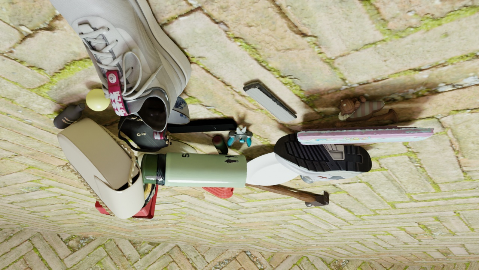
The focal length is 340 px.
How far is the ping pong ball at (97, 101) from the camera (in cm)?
61.5
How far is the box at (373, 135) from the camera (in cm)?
61.8
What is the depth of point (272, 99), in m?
0.61
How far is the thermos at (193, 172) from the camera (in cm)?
77.3
